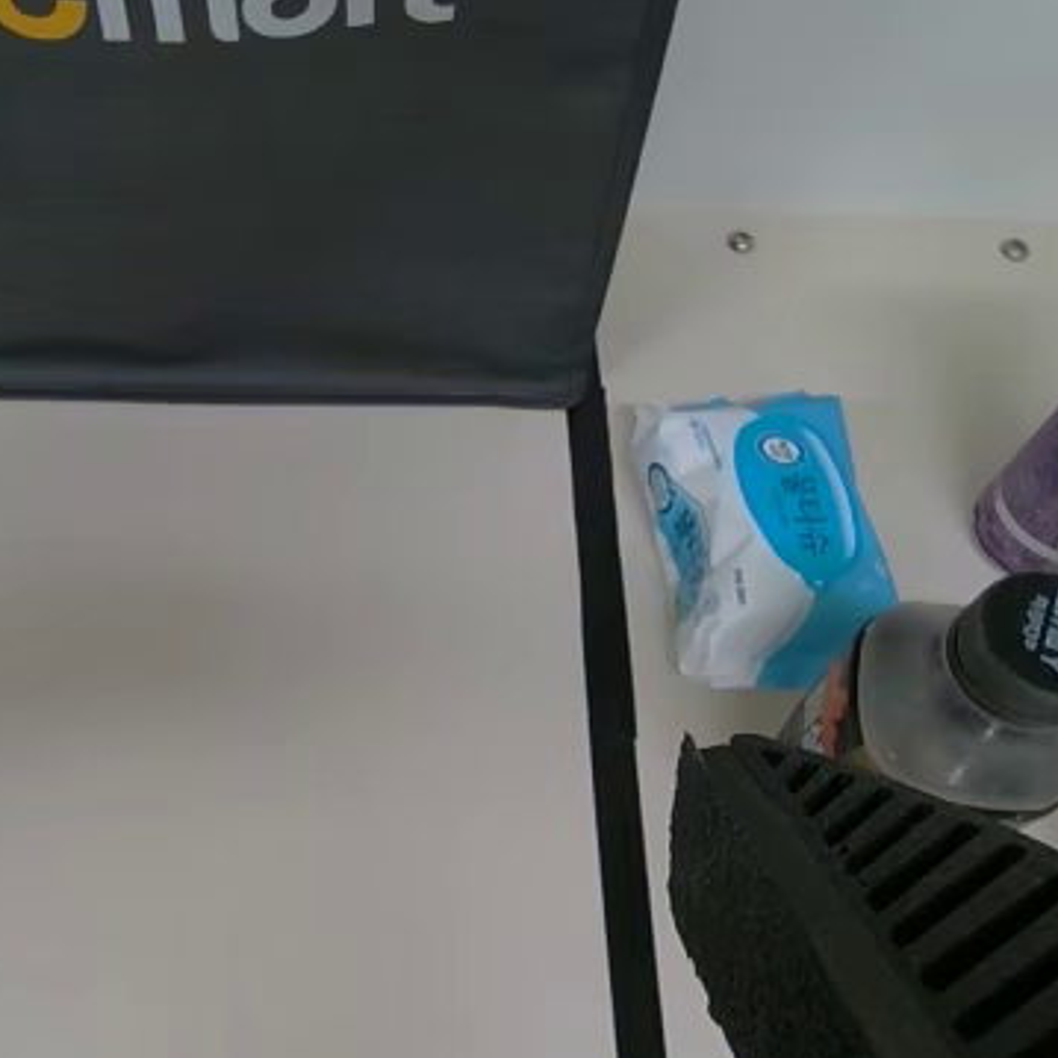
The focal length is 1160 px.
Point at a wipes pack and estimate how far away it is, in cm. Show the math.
Pixel: (773, 558)
Opposite edges: (665, 561), (863, 518)
Apparent size = √((863 - 665)² + (561 - 518)²) = 203 px
Actual size ≈ 8.0 cm
Distance = focal length · actual size / apparent size = 1160 · 8.0 / 203 = 45.7 cm
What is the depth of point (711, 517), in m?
0.469
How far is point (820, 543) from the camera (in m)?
0.451
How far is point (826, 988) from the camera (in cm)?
7.9
